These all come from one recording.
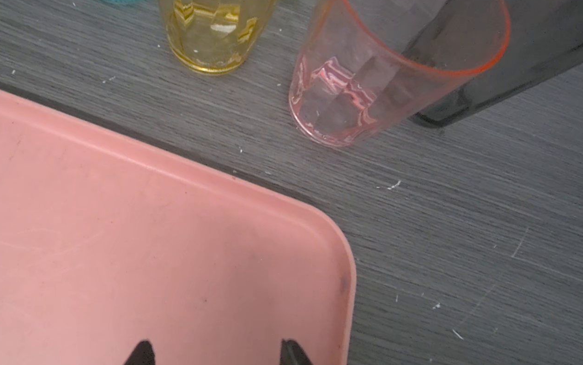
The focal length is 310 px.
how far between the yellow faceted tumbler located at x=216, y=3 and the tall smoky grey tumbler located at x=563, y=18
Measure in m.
0.157
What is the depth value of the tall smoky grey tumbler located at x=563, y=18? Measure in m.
0.169
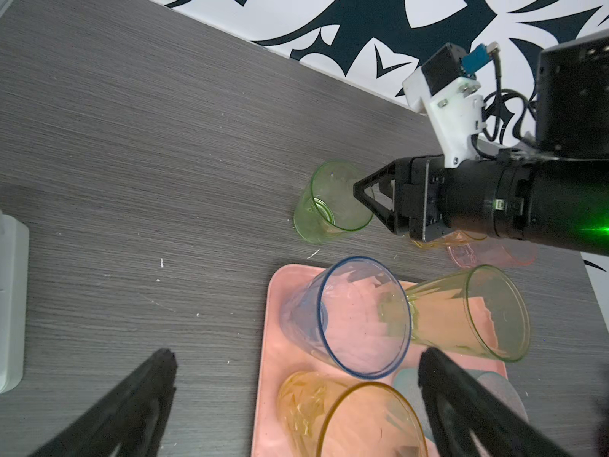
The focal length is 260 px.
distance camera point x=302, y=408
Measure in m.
0.209
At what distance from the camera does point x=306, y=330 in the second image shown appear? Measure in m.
0.207
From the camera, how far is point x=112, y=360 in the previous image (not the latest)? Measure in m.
0.138
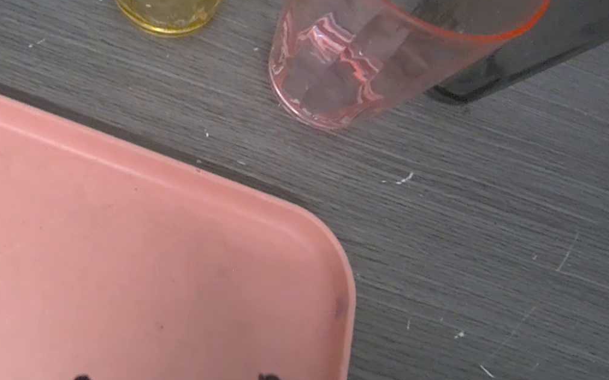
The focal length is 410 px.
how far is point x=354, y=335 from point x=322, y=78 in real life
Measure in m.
0.108
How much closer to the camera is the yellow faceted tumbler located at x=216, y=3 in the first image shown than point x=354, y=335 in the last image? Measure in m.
0.048
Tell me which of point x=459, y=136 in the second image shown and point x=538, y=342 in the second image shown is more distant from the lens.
point x=538, y=342 in the second image shown
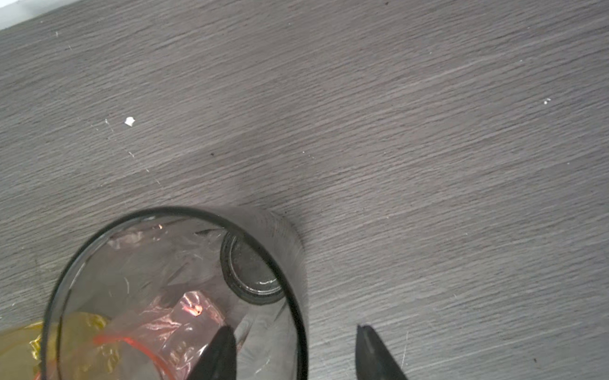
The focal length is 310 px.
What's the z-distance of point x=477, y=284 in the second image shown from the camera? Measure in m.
0.271
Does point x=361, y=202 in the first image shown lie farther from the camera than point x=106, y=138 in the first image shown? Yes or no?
Yes
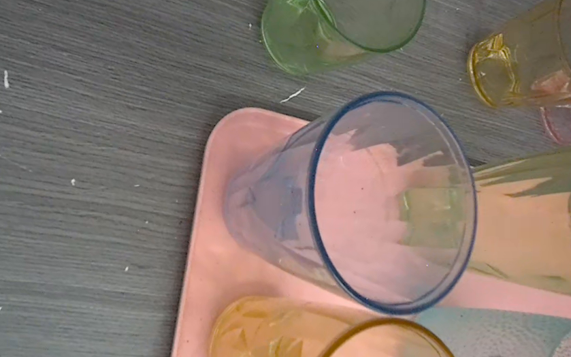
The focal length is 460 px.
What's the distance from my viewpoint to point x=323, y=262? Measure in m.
0.174
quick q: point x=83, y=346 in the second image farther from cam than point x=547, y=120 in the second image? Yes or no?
Yes
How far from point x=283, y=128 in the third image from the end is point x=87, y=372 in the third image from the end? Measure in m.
0.140
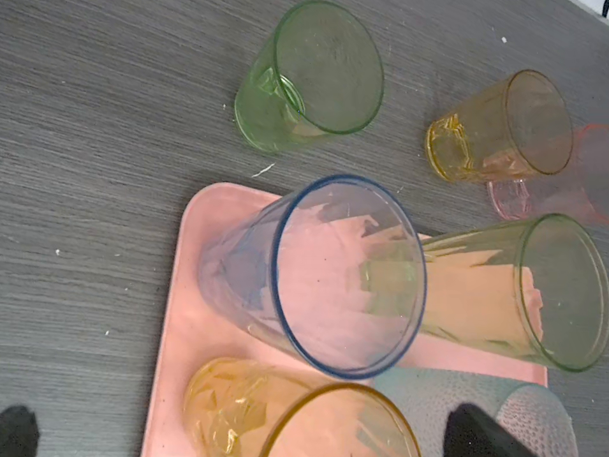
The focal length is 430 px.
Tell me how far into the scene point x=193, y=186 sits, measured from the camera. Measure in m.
0.306
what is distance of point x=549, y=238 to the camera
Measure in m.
0.286
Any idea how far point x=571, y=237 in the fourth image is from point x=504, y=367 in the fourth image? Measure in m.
0.094
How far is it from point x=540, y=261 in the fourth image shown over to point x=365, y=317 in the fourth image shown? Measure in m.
0.124
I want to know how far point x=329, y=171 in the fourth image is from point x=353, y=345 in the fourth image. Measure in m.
0.117
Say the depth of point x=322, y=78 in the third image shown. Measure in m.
0.182
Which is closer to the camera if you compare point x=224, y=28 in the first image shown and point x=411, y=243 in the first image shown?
point x=224, y=28 in the first image shown
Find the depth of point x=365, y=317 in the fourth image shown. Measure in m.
0.230
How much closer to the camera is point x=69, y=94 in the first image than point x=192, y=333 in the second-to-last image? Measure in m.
0.120
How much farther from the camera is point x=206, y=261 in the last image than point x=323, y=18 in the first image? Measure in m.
0.128
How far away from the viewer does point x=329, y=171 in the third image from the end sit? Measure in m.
0.232
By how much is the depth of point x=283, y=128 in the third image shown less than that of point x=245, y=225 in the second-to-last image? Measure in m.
0.037
